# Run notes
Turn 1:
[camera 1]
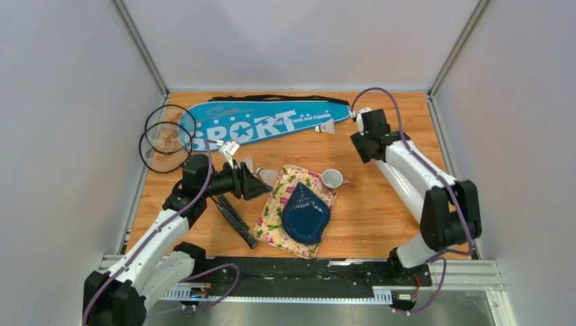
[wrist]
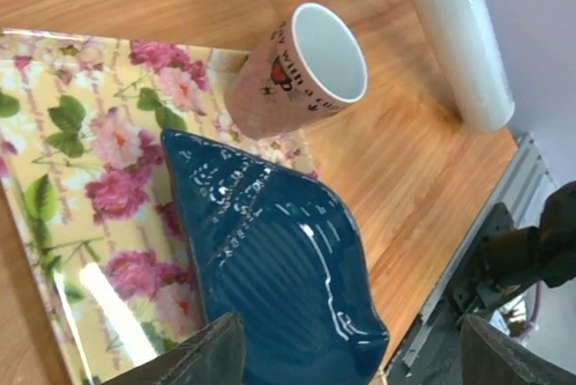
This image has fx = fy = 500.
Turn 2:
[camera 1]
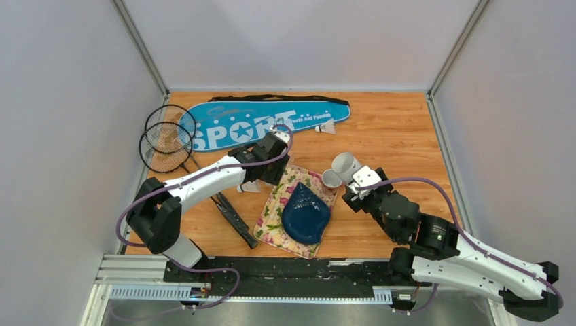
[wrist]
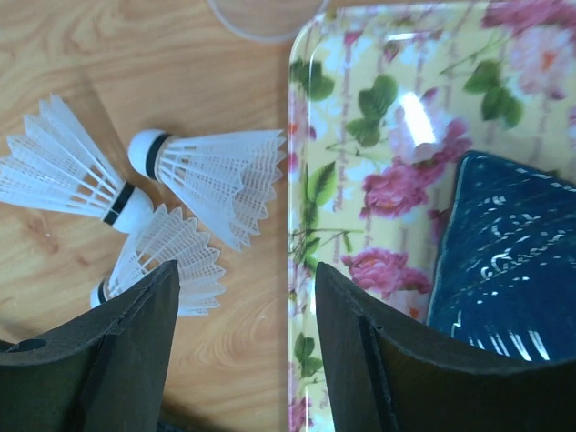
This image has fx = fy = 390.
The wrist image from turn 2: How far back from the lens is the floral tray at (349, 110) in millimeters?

208

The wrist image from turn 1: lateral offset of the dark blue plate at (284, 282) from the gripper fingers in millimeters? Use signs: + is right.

-48

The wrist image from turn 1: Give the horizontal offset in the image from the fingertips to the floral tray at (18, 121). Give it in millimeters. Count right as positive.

-177

